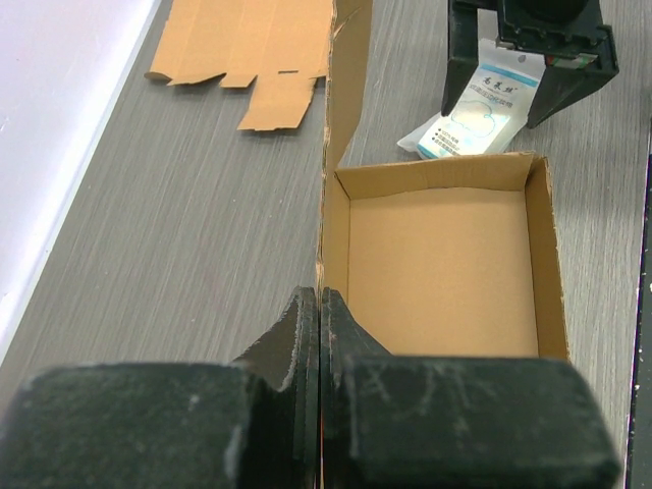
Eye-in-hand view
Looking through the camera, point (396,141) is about 46.8 cm away.
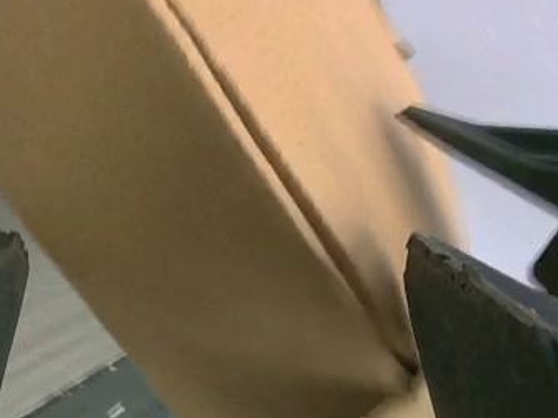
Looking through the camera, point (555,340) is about 8.8 cm away.
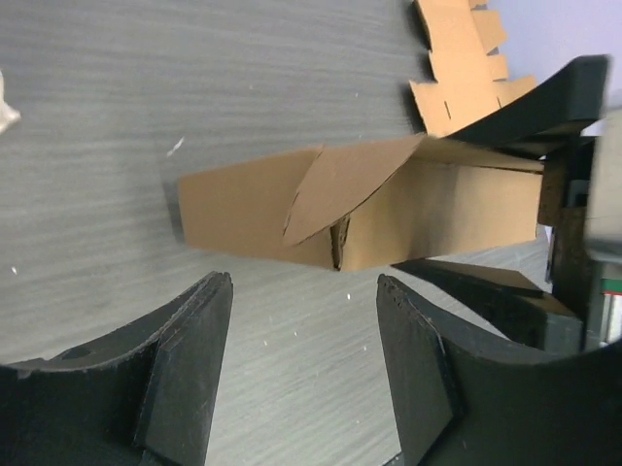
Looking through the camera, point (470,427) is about 6.7 cm away.
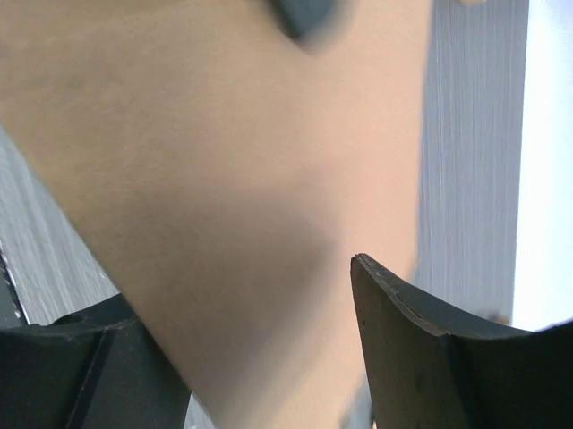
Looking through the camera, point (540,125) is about 58.0 cm away.
